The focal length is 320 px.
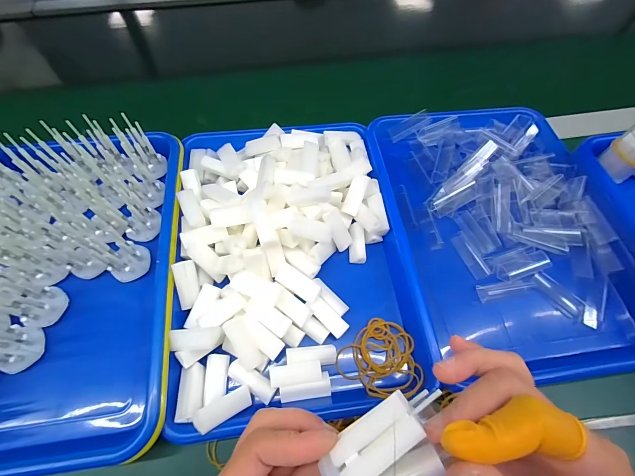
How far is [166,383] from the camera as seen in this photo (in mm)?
266

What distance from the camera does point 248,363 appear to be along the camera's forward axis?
281mm

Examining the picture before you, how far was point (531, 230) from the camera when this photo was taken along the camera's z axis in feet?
1.178

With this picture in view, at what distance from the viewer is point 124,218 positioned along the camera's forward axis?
1.085 feet

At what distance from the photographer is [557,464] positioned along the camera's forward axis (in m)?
0.141

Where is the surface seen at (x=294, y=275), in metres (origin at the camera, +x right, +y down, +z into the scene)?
(-0.023, 0.037, 0.314)

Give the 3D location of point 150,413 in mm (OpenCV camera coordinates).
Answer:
(-130, 136, 248)

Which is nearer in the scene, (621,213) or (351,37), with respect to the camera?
(621,213)

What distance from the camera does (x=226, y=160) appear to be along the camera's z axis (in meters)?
0.375

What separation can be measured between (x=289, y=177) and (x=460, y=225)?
0.202 meters

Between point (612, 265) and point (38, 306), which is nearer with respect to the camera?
point (38, 306)

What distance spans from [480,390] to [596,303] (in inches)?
10.75

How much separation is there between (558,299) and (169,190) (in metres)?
0.432

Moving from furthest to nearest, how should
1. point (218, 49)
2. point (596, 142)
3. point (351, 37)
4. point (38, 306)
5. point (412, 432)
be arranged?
point (351, 37)
point (218, 49)
point (596, 142)
point (38, 306)
point (412, 432)

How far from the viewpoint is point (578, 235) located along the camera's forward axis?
347 millimetres

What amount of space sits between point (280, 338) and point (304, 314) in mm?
30

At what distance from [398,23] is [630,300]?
2.279m

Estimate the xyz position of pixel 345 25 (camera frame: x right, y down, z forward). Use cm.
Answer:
(15.8, -118.9, 178.5)

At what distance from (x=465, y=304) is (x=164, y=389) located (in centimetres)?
29.5

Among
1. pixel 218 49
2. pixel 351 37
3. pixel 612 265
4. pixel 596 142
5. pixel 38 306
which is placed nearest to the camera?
pixel 38 306

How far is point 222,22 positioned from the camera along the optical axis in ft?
5.160

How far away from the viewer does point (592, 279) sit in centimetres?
33.8
